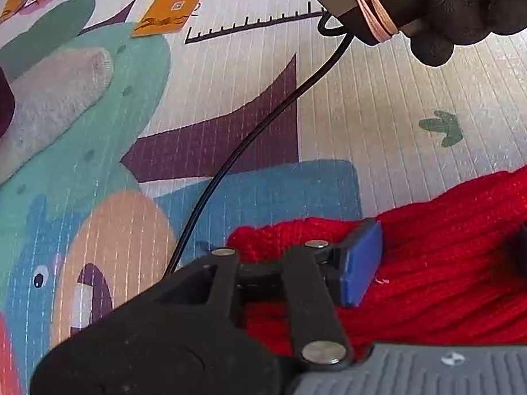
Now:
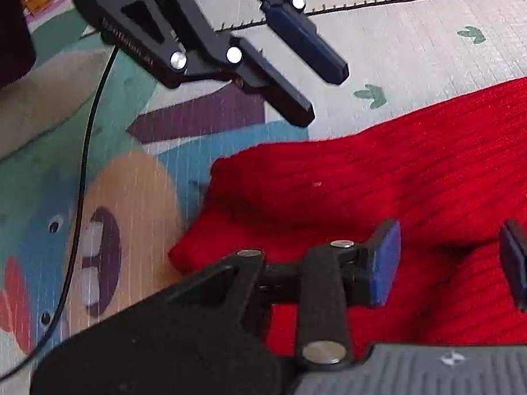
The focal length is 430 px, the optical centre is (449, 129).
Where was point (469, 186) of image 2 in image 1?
out of view
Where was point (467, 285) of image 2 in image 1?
out of view
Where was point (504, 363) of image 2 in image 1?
on the gripper
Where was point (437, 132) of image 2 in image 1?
out of view
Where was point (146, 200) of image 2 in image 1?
[144, 262]
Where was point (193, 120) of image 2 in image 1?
[204, 152]
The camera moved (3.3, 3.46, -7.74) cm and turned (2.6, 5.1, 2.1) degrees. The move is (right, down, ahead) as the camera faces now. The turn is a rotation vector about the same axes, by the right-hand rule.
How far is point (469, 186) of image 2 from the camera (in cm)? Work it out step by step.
Same point in image 1: out of view, so can't triangulate
Depth ≈ 23.0 cm
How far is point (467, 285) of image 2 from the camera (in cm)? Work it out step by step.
Same point in image 1: out of view, so can't triangulate
Depth ≈ 19.0 cm
